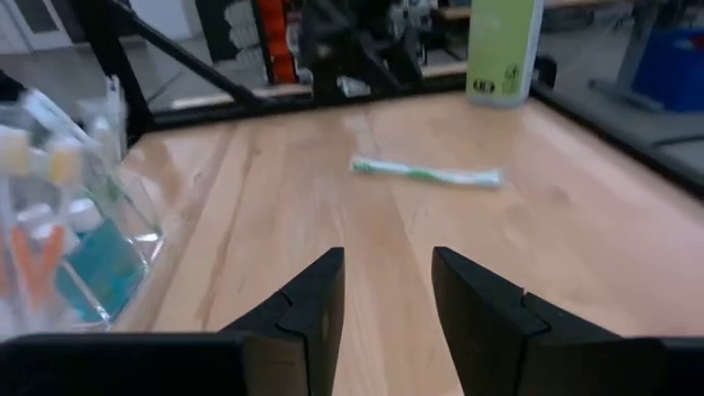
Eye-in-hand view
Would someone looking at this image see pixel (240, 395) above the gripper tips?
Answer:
no
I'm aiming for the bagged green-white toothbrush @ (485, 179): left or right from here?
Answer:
right
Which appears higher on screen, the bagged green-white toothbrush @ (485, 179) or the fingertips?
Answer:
the bagged green-white toothbrush @ (485, 179)
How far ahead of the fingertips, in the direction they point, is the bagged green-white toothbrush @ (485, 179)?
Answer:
about 0.309 m
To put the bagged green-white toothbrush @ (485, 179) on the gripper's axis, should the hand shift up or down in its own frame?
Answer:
down
